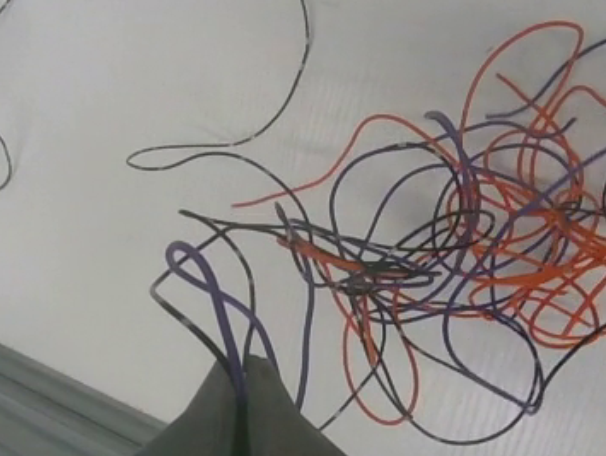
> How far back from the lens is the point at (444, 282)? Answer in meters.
0.351
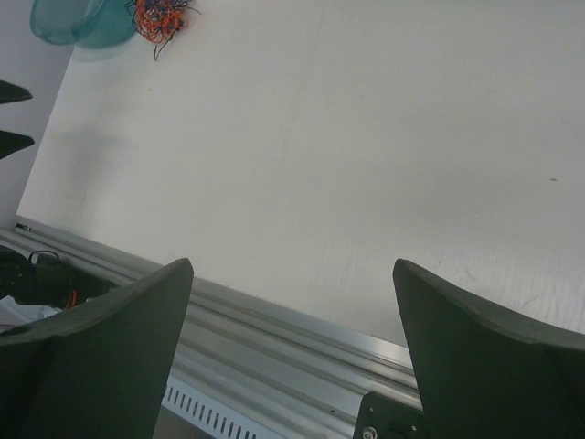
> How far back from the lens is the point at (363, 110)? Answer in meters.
0.422
